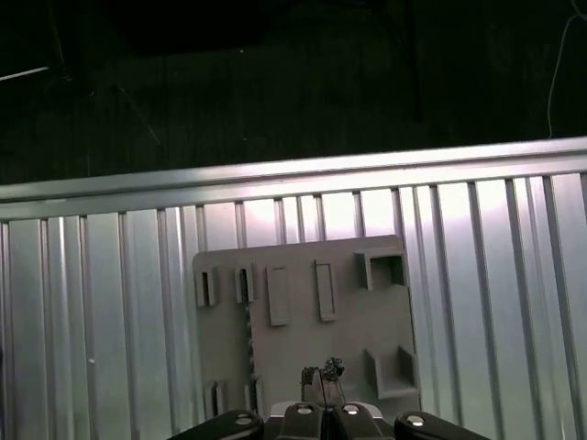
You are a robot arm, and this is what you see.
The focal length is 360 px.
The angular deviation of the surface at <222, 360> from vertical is 89 degrees.
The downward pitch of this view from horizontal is 85 degrees.
